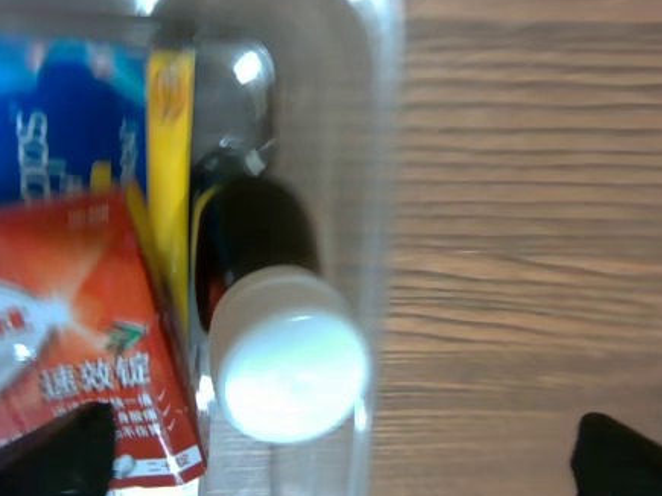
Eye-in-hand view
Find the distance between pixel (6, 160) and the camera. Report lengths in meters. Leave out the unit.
0.139

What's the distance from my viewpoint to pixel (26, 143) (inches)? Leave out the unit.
5.5

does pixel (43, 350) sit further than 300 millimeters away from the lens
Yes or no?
no

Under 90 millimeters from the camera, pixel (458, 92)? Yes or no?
no

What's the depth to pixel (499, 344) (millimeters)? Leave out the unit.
252

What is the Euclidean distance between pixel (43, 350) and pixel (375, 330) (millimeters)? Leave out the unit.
141

